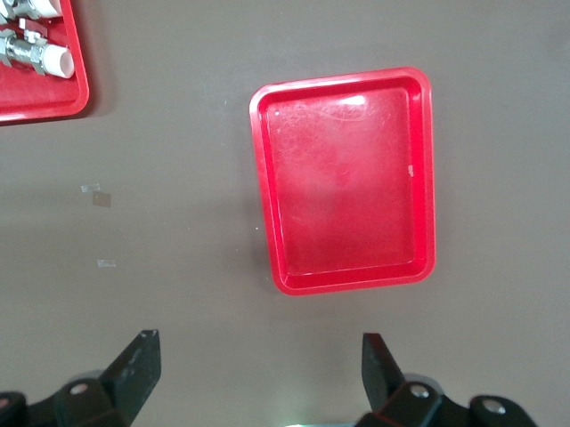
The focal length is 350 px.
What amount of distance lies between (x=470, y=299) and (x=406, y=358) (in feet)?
0.515

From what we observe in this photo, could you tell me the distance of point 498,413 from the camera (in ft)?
0.304

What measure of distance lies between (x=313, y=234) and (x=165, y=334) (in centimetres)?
32.4

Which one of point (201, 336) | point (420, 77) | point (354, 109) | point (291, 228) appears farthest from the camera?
point (201, 336)

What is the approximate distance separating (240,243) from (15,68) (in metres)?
0.413

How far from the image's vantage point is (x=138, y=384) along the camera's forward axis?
12.8cm

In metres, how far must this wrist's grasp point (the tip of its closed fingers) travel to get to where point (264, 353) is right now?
0.502

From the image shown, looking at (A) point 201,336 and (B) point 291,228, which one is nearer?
(B) point 291,228

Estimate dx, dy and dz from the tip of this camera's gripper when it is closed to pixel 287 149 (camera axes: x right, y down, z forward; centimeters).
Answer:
(1.1, -16.2, 37.6)

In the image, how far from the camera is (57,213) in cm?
57.0

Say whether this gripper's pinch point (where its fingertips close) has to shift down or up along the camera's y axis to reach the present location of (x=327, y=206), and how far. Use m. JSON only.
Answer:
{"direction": "up", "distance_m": 0.073}

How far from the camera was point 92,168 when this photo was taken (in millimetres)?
552

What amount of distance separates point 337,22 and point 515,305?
21.87 inches

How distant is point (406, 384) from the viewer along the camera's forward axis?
0.362 ft

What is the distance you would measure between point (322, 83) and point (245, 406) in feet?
1.943

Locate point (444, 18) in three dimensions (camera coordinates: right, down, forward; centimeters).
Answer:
(22.8, -28.6, 49.5)

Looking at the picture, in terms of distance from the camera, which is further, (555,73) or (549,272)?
(549,272)

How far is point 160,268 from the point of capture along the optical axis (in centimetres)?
59.0

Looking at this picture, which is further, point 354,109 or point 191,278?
point 191,278

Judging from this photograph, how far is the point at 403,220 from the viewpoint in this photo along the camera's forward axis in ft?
1.849

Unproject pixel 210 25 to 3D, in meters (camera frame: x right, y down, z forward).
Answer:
(-0.112, -0.278, 0.501)

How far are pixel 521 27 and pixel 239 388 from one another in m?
0.753

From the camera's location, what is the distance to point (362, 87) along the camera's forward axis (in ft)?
1.664

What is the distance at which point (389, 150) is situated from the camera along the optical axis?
21.17 inches

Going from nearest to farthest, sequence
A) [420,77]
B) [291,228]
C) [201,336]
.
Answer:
[420,77] < [291,228] < [201,336]

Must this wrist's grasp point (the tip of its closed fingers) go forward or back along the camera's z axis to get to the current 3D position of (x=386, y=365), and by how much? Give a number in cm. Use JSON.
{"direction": "back", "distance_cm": 4.4}

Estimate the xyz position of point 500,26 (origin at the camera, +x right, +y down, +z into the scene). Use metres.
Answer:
(0.309, -0.275, 0.496)
